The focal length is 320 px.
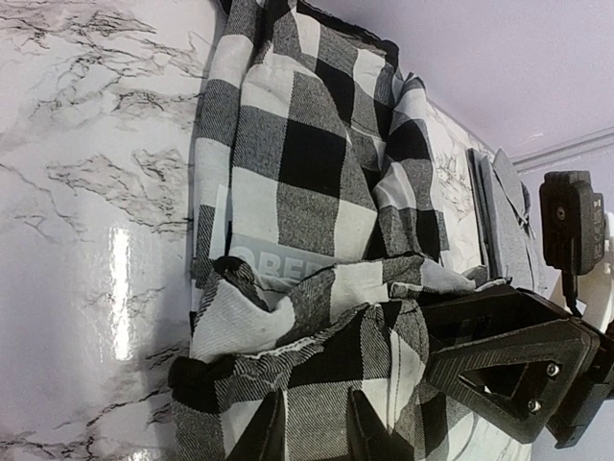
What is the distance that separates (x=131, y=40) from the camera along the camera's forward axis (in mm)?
135

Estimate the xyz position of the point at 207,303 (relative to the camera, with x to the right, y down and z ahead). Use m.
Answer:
(-0.037, 0.023, 0.107)

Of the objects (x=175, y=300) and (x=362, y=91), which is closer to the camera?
(x=175, y=300)

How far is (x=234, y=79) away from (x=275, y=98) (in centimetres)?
2.5

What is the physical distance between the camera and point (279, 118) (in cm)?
16.4

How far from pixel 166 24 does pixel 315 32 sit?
0.102 metres

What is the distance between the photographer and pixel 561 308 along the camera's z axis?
150mm

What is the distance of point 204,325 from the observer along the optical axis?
104mm

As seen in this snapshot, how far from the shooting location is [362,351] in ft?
0.471

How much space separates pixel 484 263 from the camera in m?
0.361

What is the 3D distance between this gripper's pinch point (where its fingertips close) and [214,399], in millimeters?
39

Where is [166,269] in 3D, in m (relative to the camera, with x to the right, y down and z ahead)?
(-0.065, 0.014, 0.133)

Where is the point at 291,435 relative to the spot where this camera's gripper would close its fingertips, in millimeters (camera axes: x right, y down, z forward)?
(-10, 32, 29)

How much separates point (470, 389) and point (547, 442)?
2.221ft

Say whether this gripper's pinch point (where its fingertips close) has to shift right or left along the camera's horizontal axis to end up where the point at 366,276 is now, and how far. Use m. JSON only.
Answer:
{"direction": "right", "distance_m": 0.026}

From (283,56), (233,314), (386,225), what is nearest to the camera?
(233,314)

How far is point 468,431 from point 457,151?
0.323m

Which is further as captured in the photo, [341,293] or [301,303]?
[341,293]

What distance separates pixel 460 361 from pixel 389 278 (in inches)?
2.46

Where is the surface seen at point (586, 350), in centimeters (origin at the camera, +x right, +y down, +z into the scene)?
(12.6, 5.2, 10.6)

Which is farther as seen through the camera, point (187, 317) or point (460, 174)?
point (460, 174)

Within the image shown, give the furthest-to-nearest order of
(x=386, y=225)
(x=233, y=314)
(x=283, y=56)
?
(x=386, y=225) → (x=283, y=56) → (x=233, y=314)

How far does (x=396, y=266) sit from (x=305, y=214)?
0.060 metres

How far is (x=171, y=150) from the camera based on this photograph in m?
0.144

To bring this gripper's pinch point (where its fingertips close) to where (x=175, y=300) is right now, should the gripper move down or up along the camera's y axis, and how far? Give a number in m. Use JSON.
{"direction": "up", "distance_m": 0.025}

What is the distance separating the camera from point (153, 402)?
115 mm

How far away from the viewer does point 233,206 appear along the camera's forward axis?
139mm
